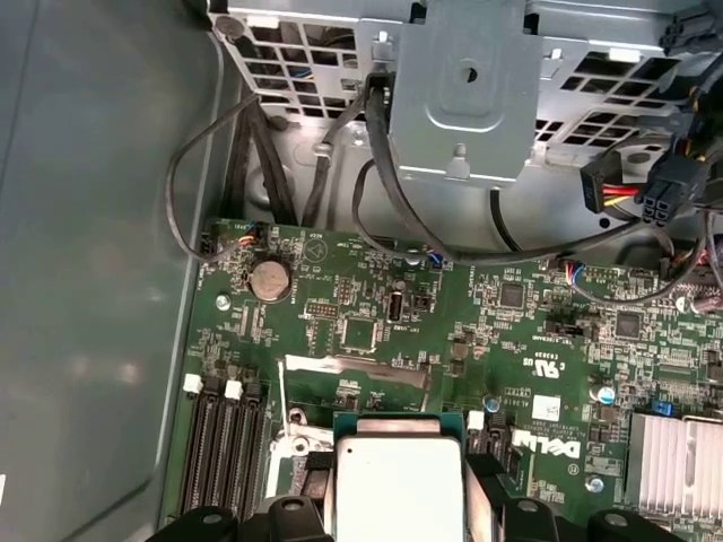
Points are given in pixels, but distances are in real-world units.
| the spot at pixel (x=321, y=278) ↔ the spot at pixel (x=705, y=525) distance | 21.8 cm |
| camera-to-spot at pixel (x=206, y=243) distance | 22.9 cm |
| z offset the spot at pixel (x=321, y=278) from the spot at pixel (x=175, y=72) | 3.8 cm |
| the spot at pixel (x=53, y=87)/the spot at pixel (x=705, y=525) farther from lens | The spot at pixel (x=705, y=525) |
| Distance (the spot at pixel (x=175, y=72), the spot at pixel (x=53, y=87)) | 7.4 cm |
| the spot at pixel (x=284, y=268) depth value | 22.5 cm |
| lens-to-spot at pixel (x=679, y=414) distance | 21.4 cm |
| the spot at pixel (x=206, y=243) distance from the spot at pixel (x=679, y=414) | 24.9 cm |
